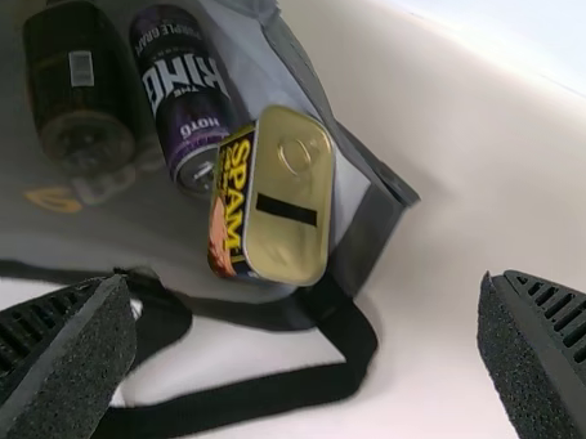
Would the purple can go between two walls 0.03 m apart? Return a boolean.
false
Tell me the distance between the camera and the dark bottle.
0.348 m
